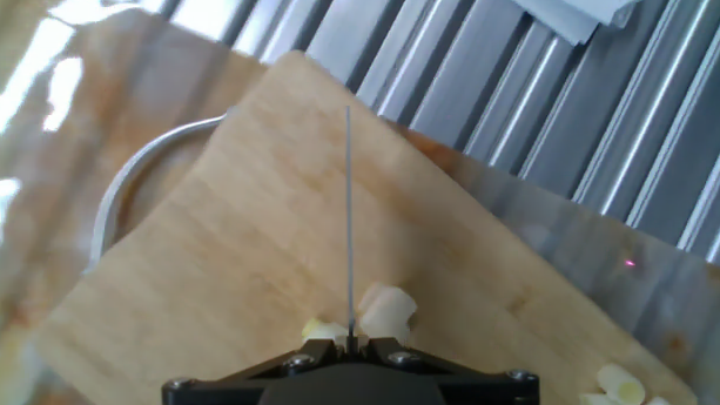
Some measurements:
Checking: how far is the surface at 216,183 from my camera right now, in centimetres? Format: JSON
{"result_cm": 31.0}

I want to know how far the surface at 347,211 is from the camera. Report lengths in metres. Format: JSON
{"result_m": 0.310}

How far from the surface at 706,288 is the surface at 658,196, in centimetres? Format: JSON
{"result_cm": 6.6}

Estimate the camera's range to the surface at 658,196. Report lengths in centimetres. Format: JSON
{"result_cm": 34.9}

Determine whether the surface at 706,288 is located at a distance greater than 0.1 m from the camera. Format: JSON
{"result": true}

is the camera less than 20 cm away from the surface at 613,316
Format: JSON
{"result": false}

